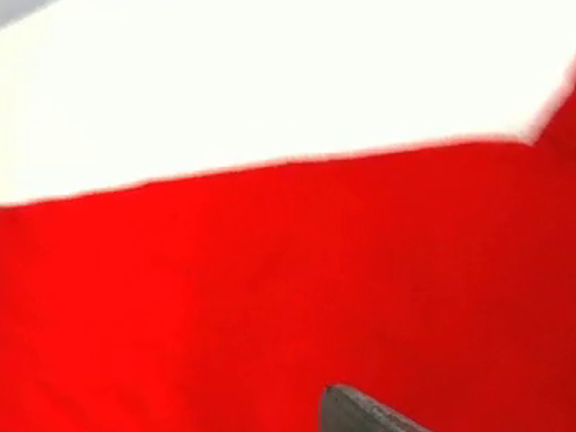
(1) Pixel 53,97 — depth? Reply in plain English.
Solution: I'd estimate 41 cm.
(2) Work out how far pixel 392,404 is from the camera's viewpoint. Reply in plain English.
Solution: 23 cm or so.
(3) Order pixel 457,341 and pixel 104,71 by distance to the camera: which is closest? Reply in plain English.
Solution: I'd say pixel 457,341.
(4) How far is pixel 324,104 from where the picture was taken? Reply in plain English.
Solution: Approximately 29 cm.
